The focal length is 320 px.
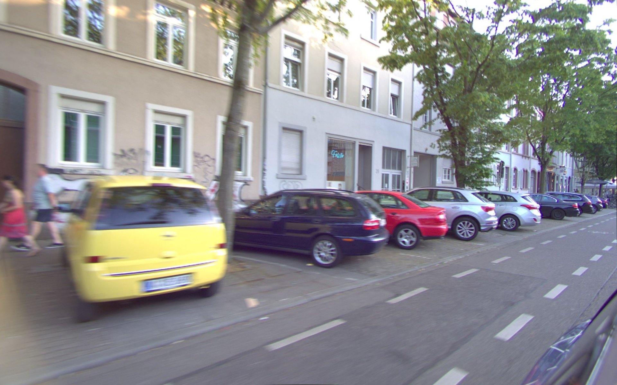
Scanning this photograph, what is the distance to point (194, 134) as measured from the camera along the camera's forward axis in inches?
400

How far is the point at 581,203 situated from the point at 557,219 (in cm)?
184

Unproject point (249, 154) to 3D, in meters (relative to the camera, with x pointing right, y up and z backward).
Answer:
(-1.98, 1.20, -11.44)

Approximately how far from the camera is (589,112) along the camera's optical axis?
57.9ft

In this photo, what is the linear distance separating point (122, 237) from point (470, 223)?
9.54 metres

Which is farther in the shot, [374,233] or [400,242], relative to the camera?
[400,242]

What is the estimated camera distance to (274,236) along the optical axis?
6661mm

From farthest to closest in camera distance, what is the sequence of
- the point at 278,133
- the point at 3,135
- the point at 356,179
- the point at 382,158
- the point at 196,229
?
the point at 382,158 > the point at 356,179 > the point at 278,133 > the point at 3,135 > the point at 196,229

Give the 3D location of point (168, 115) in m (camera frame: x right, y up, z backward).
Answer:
(-4.15, 2.16, -9.77)

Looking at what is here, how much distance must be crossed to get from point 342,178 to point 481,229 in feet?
30.8

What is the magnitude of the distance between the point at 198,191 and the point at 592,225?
58.3 ft

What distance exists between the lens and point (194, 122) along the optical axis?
33.2ft

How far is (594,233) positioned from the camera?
1144 cm

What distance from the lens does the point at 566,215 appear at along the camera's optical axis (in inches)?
747

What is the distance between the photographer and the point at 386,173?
1713 cm

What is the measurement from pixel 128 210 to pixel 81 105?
630cm

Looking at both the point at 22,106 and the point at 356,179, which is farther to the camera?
the point at 356,179

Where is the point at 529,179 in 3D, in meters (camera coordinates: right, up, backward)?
(23.27, 0.93, -32.97)

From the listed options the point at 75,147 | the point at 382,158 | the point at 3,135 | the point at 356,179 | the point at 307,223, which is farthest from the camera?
the point at 382,158

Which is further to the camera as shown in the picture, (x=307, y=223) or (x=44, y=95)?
(x=44, y=95)

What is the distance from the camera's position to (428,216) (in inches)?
316

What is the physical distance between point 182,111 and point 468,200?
923cm

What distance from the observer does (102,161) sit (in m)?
8.66
